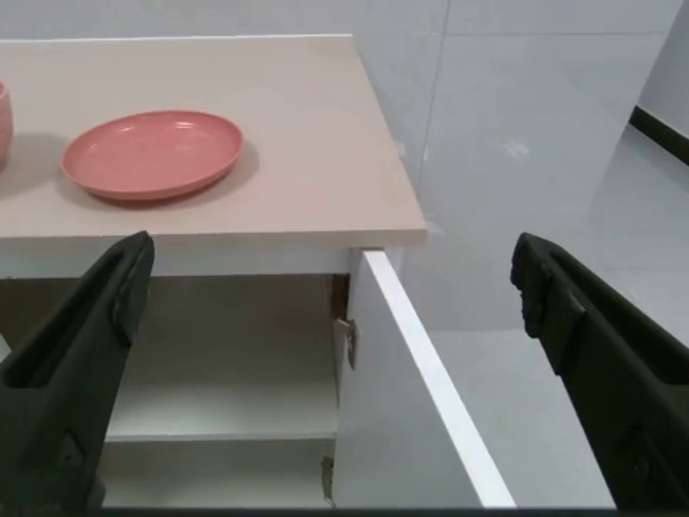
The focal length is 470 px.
How much more distant from the viewpoint is the point at (587,52) than the cabinet door @ (422,395)?
A: 60.4 centimeters B: 174.9 centimeters C: 102.8 centimeters
A: 60.4 centimeters
How much more distant from the viewpoint is the point at (210,478) than the plate @ (152,152)?
A: 17.4 centimeters B: 79.6 centimeters C: 37.2 centimeters
C: 37.2 centimeters
How much more distant from the viewpoint is the point at (299,134) than the point at (382,374)?
A: 3.3 centimeters B: 13.0 centimeters C: 1.7 centimeters D: 6.6 centimeters
B: 13.0 centimeters
How much more distant from the viewpoint is the point at (493,379) than the point at (240,183)?
A: 74.4 centimeters B: 44.8 centimeters C: 123.7 centimeters D: 27.0 centimeters
A: 74.4 centimeters
Let me check the distance from the cabinet door @ (422,395) to the plate @ (152,152).
A: 22.6 centimeters B: 35.1 centimeters
B: 35.1 centimeters
